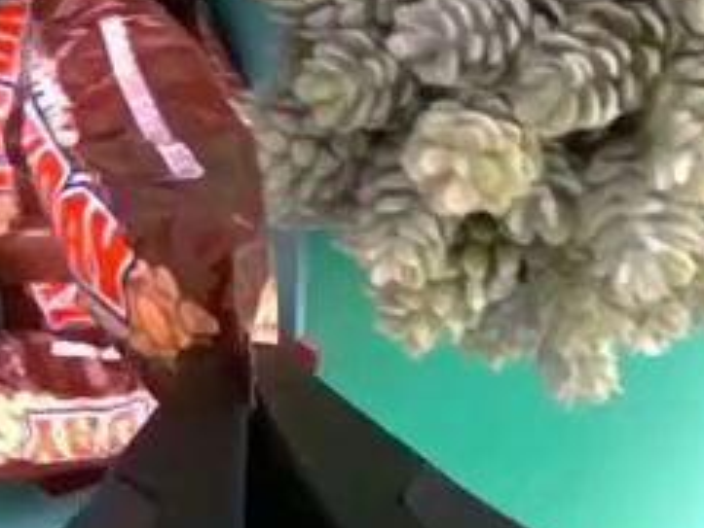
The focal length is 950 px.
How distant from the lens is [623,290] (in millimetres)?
184

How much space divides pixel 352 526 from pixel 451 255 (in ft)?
0.43

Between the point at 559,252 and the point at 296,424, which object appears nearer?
the point at 296,424

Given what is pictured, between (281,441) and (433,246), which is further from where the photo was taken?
(433,246)

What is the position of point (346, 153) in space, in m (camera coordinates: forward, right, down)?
(0.192, -0.002, -0.022)

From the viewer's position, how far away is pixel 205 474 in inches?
2.86

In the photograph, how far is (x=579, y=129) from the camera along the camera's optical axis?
0.598ft

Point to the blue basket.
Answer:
[80,249]

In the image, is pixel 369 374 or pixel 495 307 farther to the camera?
pixel 369 374

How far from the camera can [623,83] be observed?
0.17 metres

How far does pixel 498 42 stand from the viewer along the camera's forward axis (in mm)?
166

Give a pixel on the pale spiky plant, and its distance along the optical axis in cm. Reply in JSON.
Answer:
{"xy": [609, 45], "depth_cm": 16.7}

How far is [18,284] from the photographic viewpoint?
22.5 cm

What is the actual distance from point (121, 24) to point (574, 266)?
0.326 ft

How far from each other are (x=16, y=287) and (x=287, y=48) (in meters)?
0.09

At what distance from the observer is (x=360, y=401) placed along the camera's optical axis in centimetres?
30.7

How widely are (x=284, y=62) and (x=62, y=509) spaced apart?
4.87 inches

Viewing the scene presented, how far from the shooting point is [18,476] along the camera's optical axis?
8.42 inches

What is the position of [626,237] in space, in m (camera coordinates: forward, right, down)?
(0.175, 0.045, -0.005)
